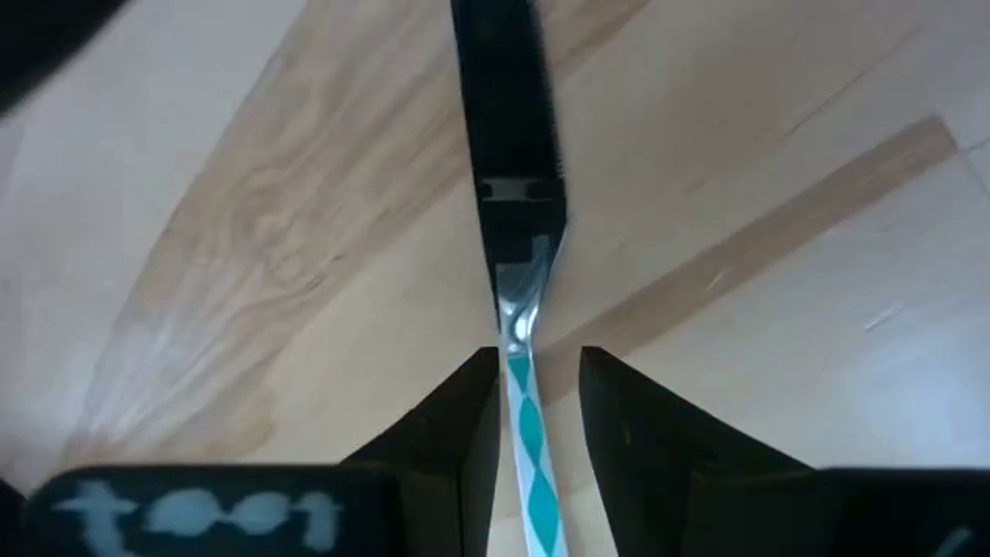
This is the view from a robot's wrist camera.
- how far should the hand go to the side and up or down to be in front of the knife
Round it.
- 0.01 metres to the left, 0.06 metres up
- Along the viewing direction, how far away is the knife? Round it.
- 0.09 metres
